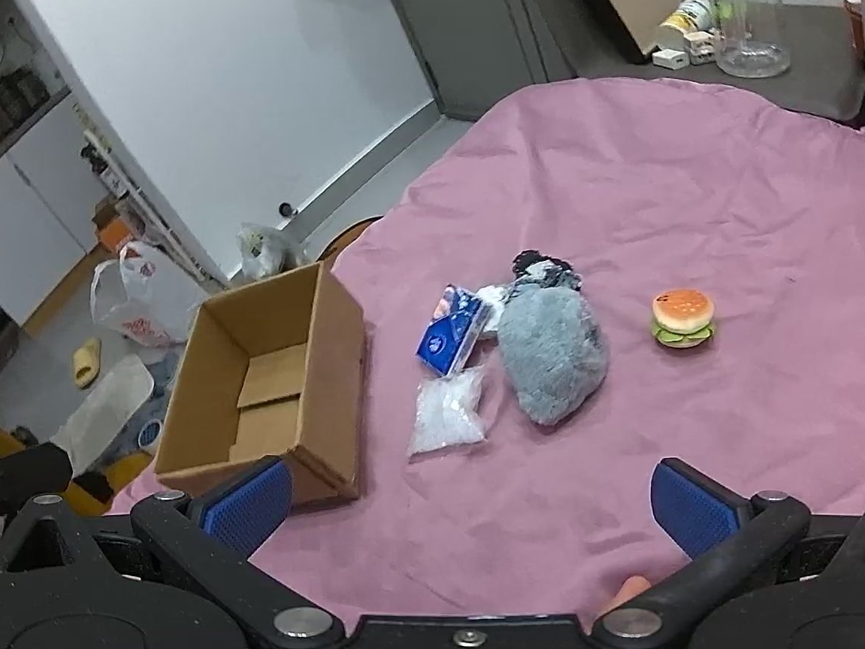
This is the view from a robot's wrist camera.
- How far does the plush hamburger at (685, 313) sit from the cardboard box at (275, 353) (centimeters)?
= 41.5
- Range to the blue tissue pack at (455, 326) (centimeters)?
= 47.8
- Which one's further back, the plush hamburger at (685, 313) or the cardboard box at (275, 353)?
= cardboard box
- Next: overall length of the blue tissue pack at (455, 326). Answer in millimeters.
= 73
